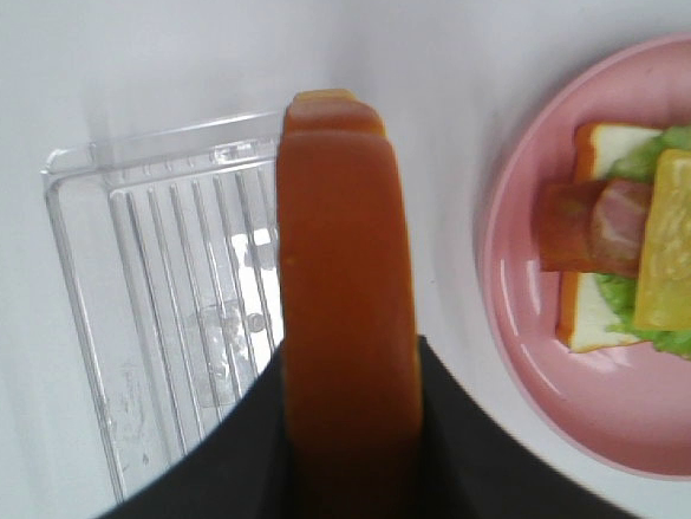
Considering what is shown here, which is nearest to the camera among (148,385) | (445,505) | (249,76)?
(445,505)

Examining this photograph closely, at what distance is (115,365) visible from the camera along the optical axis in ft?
0.993

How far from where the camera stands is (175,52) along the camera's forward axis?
0.280m

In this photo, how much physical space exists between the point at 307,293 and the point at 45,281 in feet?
0.861

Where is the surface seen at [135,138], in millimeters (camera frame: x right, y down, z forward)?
(-104, -59, 286)

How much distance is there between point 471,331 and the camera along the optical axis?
0.308 meters

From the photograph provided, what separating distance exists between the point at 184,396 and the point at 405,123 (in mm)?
179

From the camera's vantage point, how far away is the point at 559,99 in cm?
25.9

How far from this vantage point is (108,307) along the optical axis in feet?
0.979

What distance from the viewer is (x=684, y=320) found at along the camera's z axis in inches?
10.73

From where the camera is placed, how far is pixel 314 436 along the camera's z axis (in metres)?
0.078

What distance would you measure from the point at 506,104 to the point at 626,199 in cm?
7.3

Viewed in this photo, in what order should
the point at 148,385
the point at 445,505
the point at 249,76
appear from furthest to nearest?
the point at 148,385
the point at 249,76
the point at 445,505

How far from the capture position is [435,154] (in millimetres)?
293

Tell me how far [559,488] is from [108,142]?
27.2 centimetres

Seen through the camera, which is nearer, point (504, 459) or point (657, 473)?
point (504, 459)

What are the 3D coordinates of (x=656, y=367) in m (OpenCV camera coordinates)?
(0.162, 0.056, 0.309)

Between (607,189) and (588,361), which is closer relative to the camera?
(607,189)

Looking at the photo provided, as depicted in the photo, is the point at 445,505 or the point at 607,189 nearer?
the point at 445,505

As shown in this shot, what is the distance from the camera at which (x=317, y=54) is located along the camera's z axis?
0.283m

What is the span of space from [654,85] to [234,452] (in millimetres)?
286

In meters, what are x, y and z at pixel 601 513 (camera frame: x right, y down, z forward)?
(0.027, 0.026, 0.063)

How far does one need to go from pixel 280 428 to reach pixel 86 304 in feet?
0.805
